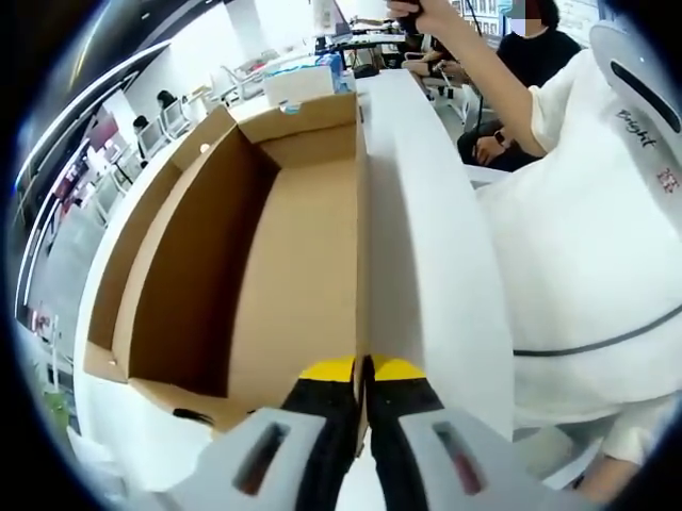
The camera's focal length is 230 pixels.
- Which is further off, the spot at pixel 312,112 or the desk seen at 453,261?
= spot at pixel 312,112
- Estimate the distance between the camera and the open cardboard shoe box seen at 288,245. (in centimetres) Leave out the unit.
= 21.2
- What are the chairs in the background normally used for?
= They are normally used for sitting on.
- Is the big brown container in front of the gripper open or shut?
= It is open at the top.
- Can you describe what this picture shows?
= A gripper with yellow-marked black tips is at the edge of an empty cardboard box on a white table, with a person in white standing to the right and other people sitting in an office behind.
